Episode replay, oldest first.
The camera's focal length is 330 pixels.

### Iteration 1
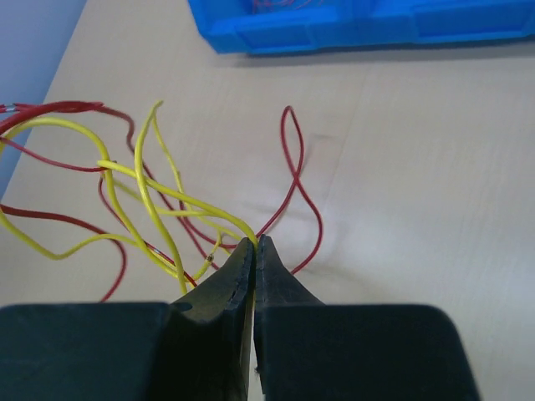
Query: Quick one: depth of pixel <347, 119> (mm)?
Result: 291 mm
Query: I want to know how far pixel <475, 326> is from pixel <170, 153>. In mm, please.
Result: 323 mm
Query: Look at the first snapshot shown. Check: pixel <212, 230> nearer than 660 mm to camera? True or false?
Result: true

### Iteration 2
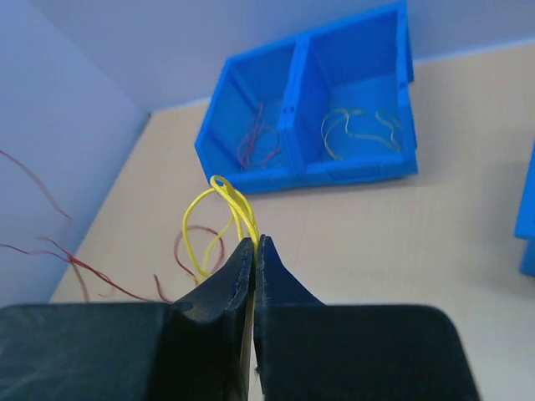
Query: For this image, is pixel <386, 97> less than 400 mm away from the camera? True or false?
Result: false

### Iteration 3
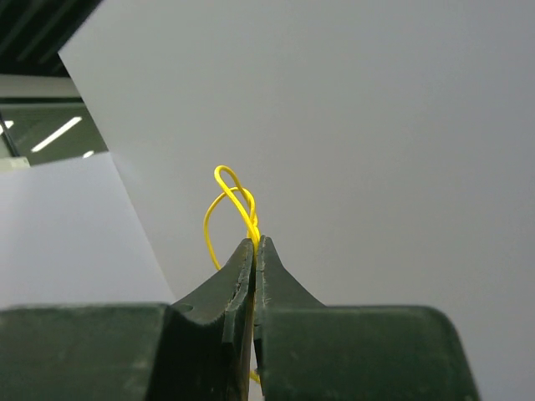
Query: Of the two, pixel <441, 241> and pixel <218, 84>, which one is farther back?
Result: pixel <218, 84>
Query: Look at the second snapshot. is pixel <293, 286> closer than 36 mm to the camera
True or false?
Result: false
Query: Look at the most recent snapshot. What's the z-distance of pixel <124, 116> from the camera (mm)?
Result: 771 mm
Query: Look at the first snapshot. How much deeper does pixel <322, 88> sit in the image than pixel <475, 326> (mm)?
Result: 92 mm
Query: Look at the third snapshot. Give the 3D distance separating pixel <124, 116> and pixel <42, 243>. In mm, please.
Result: 333 mm
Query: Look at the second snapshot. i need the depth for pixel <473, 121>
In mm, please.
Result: 433 mm
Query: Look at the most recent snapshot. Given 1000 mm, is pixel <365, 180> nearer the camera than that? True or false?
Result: true
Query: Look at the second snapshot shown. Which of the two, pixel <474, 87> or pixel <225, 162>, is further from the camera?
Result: pixel <225, 162>
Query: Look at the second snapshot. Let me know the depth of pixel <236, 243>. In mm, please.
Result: 504 mm
